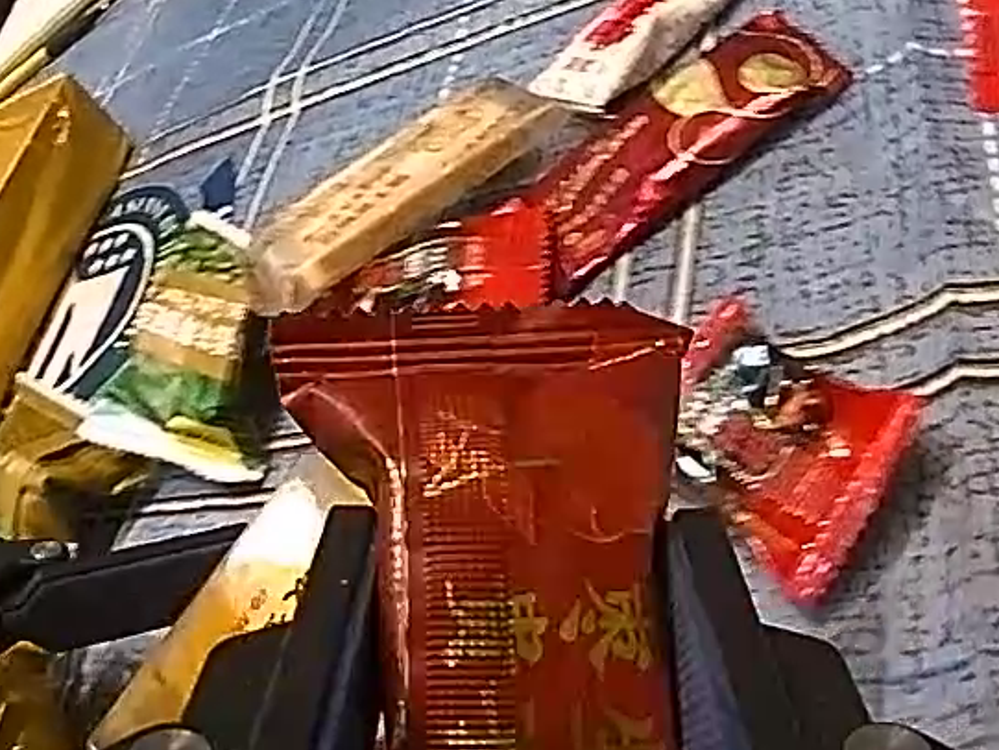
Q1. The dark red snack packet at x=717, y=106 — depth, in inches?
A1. 9.9 inches

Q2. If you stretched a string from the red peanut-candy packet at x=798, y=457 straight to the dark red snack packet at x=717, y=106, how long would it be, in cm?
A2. 9.9 centimetres

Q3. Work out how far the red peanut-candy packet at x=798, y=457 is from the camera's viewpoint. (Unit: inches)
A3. 7.0 inches

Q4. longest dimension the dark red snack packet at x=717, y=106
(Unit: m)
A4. 0.075 metres

